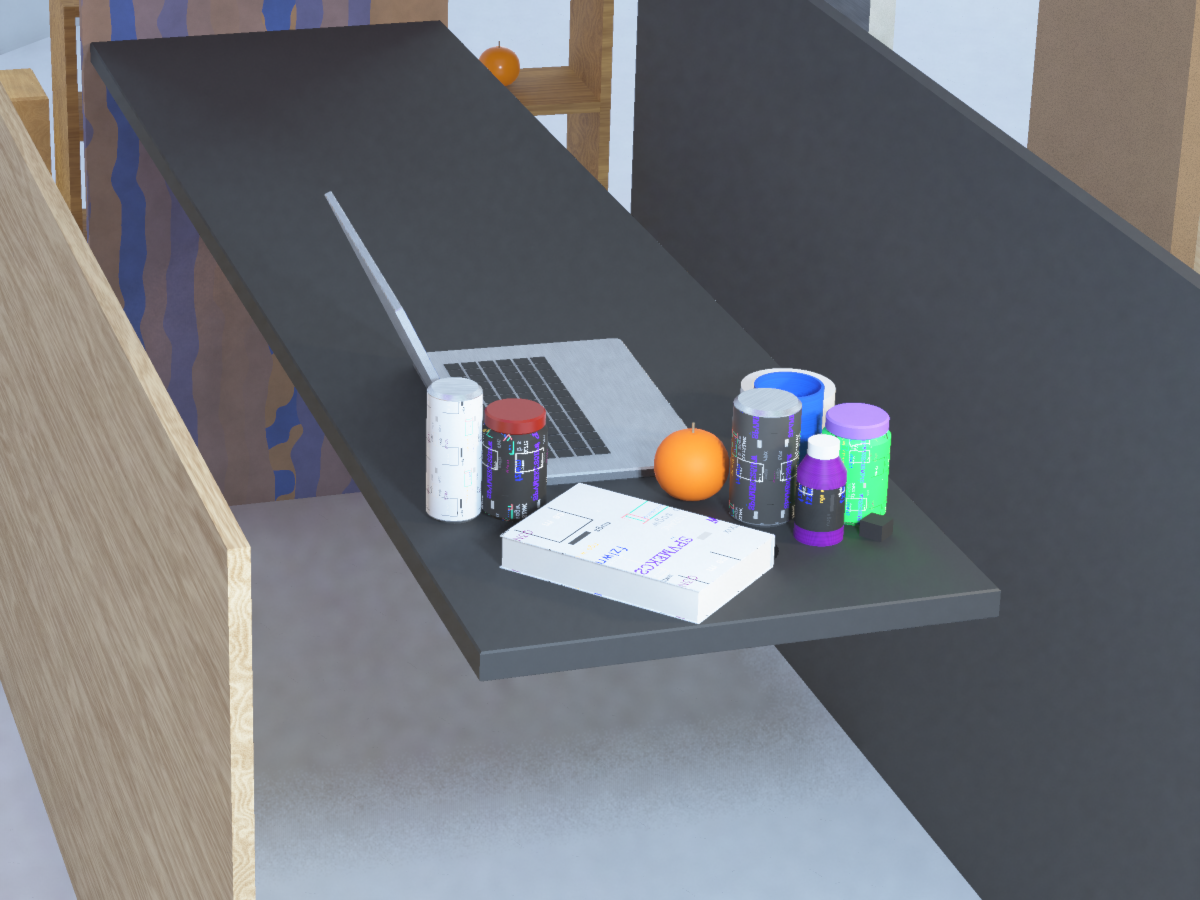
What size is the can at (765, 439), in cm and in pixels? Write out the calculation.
Actual size ≈ 13.4 cm
Opposite edges: (761, 526), (768, 388)
Size in pixels = √((768 - 761)² + (526 - 388)²) = 138 px
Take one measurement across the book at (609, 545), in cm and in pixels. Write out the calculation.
Actual size ≈ 22.4 cm
Opposite edges: (521, 522), (750, 583)
Size in pixels = √((750 - 521)² + (583 - 522)²) = 237 px
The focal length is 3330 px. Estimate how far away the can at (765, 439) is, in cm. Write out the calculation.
Distance = focal length · actual size / size in pixels = 3330 · 13.4 / 138 = 323.3 cm
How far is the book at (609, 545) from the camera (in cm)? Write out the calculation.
Distance = focal length · actual size / size in pixels = 3330 · 22.4 / 237 = 314.7 cm
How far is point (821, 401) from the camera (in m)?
3.256
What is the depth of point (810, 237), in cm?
432.2
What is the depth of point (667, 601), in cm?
303.6
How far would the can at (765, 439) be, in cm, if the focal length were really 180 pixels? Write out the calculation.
Distance = focal length · actual size / size in pixels = 180 · 13.4 / 138 = 17.5 cm
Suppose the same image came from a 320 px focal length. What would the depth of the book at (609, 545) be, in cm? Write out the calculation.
Distance = focal length · actual size / size in pixels = 320 · 22.4 / 237 = 30.2 cm
